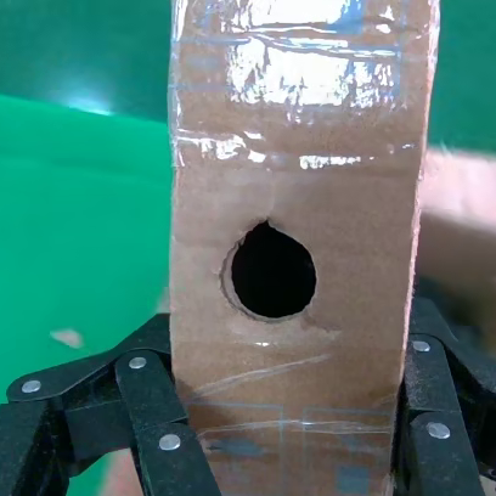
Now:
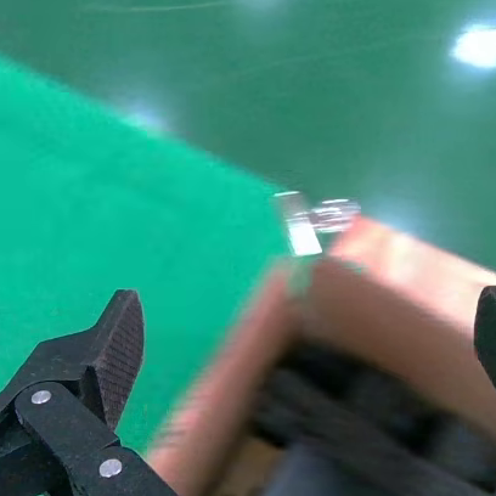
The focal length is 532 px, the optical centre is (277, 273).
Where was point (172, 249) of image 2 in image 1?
[139, 208]
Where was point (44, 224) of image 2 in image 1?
[25, 218]
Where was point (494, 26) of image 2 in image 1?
out of view
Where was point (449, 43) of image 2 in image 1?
out of view
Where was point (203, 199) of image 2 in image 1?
[153, 159]
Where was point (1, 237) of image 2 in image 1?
out of view
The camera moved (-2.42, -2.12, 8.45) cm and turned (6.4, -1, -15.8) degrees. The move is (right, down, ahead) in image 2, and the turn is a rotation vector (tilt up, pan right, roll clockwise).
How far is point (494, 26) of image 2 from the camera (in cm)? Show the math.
Match in image 1: out of view, so can't triangulate
Estimated depth ≈ 54.6 cm
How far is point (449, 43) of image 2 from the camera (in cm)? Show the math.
Match in image 1: out of view, so can't triangulate
Estimated depth ≈ 54.3 cm
